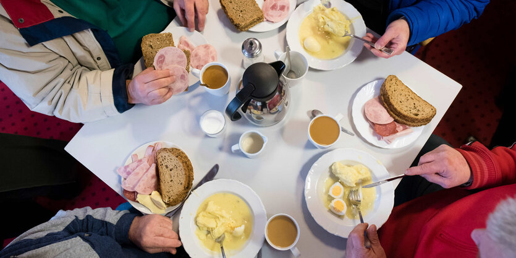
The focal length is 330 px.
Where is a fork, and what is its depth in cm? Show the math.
Location: (356, 205)
Opposite edges: (353, 189), (367, 247)
Apparent size = sqrt((367 - 353)**2 + (247 - 189)**2) = 60 px
True size ~ 14.8 cm
Depth = focal length * true size / apparent size = 330 * 14.8 / 60 = 81.4 cm
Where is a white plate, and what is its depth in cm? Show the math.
Location: (319, 193)
Opposite edges: (304, 188), (393, 195)
Apparent size = sqrt((393 - 304)**2 + (195 - 188)**2) = 89 px
True size ~ 22.6 cm
Depth = focal length * true size / apparent size = 330 * 22.6 / 89 = 83.8 cm
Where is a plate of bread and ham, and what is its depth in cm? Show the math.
Location: (390, 113)
Opposite edges: (352, 105), (429, 122)
Apparent size = sqrt((429 - 352)**2 + (122 - 105)**2) = 79 px
True size ~ 20.9 cm
Depth = focal length * true size / apparent size = 330 * 20.9 / 79 = 87.3 cm
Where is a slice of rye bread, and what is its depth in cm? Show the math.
Location: (173, 174)
Opposite edges: (171, 148), (177, 203)
Apparent size = sqrt((177 - 171)**2 + (203 - 148)**2) = 55 px
True size ~ 14.4 cm
Depth = focal length * true size / apparent size = 330 * 14.4 / 55 = 86.4 cm
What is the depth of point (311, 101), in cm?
93.1
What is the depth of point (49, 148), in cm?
109.4
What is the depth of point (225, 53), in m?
0.982
